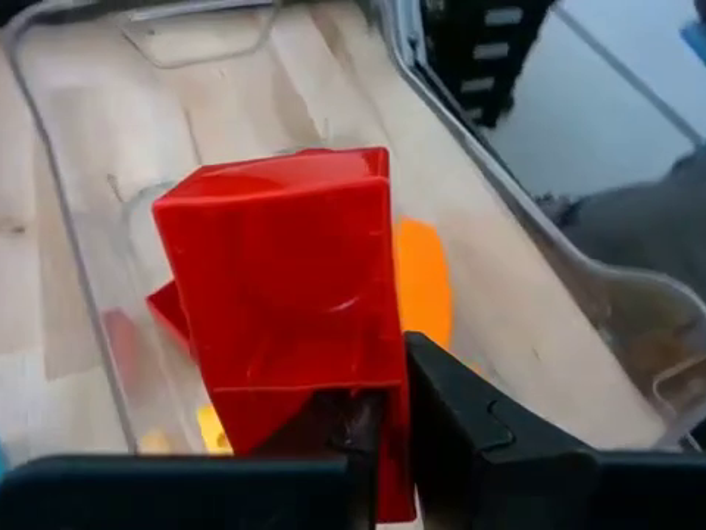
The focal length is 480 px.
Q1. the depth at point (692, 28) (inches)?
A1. Around 24.8in.

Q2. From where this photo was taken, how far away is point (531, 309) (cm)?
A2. I'd say 26.3cm.

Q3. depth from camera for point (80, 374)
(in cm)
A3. Looks like 21.2cm.

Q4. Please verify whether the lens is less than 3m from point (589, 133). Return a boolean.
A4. True

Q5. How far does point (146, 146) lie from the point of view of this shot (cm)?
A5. Depth: 29.9cm.

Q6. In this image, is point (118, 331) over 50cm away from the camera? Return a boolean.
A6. False

